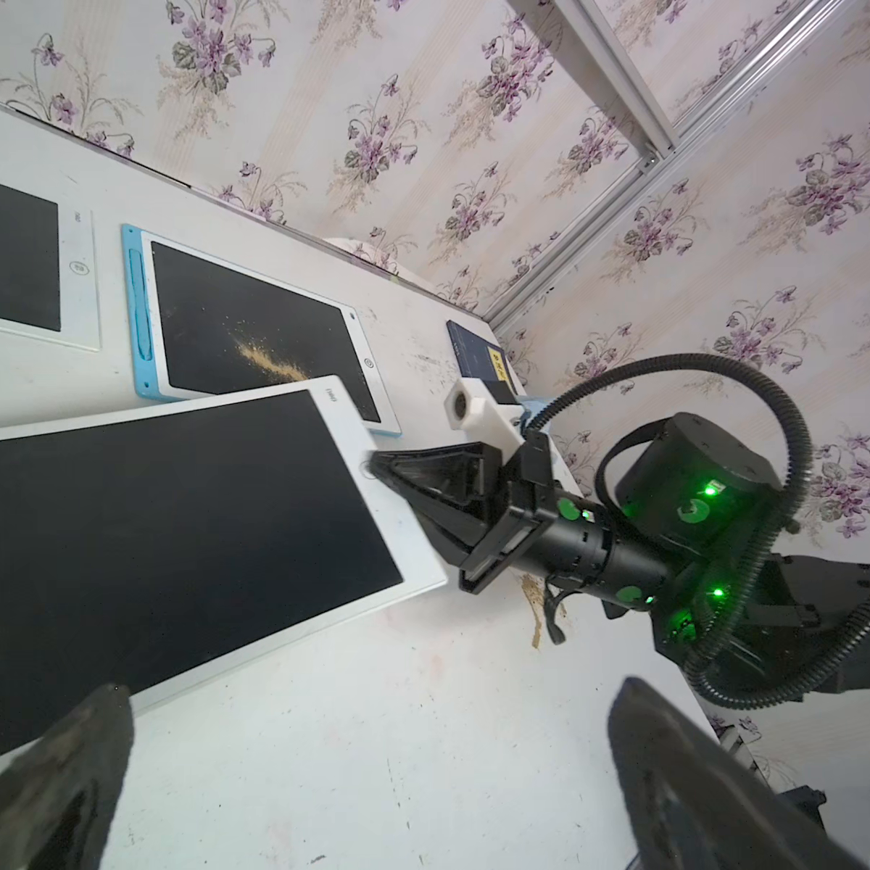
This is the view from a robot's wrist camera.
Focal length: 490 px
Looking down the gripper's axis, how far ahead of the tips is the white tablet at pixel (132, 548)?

It's 13.7 cm.

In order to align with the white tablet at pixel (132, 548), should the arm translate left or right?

left

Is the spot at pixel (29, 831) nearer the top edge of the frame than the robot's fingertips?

No.

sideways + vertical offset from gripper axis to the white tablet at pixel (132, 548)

Move the gripper 12.5 cm left and 7.8 cm down.

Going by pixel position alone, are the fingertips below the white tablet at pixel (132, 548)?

Yes.

